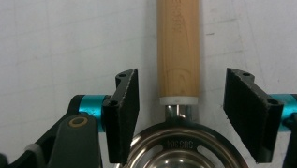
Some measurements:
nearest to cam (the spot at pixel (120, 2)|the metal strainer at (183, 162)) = metal strainer at (183, 162)
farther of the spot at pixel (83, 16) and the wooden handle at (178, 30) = spot at pixel (83, 16)
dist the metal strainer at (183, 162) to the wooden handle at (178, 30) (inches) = 2.5
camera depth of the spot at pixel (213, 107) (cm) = 11.3
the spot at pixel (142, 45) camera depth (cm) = 12.4
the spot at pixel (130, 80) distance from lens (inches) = 3.3
